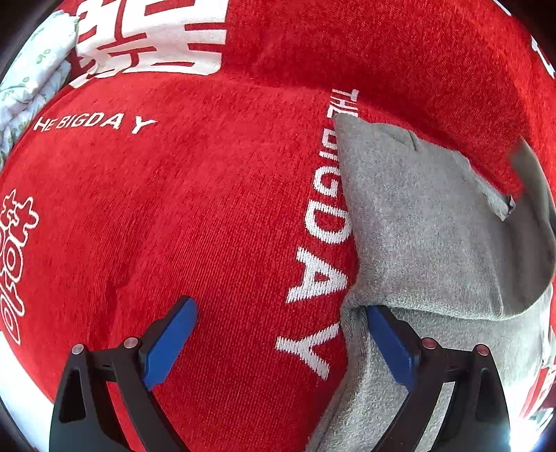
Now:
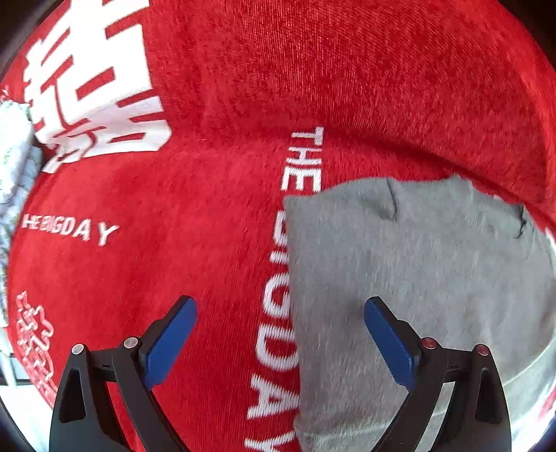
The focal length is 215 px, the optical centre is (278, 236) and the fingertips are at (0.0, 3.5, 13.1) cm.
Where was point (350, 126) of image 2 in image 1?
[384, 90]
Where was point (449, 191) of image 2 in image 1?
[453, 157]
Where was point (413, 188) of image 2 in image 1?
[426, 144]
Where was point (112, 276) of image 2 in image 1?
[137, 161]
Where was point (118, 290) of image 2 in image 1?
[141, 173]
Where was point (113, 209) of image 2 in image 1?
[153, 108]
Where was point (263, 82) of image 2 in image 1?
[328, 40]
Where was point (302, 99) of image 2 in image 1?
[354, 60]
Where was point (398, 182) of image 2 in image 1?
[416, 135]
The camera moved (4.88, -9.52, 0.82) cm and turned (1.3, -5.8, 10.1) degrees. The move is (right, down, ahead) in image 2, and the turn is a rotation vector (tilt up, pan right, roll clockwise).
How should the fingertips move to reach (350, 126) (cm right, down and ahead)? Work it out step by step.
Same point in image 1: (384, 90)
Lens distortion: too large to triangulate
Estimated depth ≈ 19.0 cm
Right of the camera ≈ 7.3 cm
Down from the camera ≈ -11.2 cm
From the fingertips = (right, down, depth) − fingertips = (7.3, -11.2, 19.0) − (0.0, 3.5, 13.1) = (7.3, -14.7, 5.9) cm
Between the fingers? no
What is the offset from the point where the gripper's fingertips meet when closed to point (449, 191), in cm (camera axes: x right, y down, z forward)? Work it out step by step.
Same point in image 1: (453, 157)
Lens distortion: too large to triangulate
Estimated depth ≈ 18.2 cm
Right of the camera ≈ 19.3 cm
Down from the camera ≈ -5.2 cm
From the fingertips = (right, down, depth) − fingertips = (19.3, -5.2, 18.2) − (0.0, 3.5, 13.1) = (19.3, -8.7, 5.1) cm
Between the fingers? no
